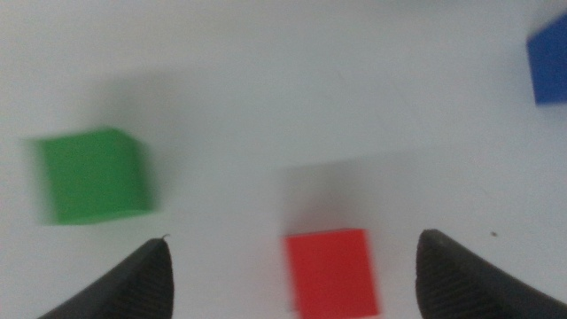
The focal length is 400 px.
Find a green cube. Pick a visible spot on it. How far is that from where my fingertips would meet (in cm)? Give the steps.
Where the fingertips would meet: pixel (296, 264), depth ~ 11.9 cm
Green cube: pixel (89, 175), depth ~ 23.3 cm
Forward = object depth - fingertip depth = 23.3 - 11.9 = 11.4 cm
Right of the fingertips ~ -11.6 cm
Down from the fingertips ~ -2.2 cm
Distance = sqrt(forward**2 + right**2 + down**2) = sqrt(11.4**2 + (-11.6)**2 + (-2.2)**2) = 16.4 cm
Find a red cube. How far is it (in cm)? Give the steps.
Pixel: (332, 269)
Edge pixels: (292, 281), (373, 270)
Apparent size = sqrt((373 - 292)**2 + (281 - 270)**2) = 82 px
Actual size ~ 4.8 cm
Depth = focal length * actual size / apparent size = 400 * 4.8 / 82 = 23.4 cm
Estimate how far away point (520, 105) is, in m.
0.302
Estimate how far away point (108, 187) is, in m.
0.233
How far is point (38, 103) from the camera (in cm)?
29.0
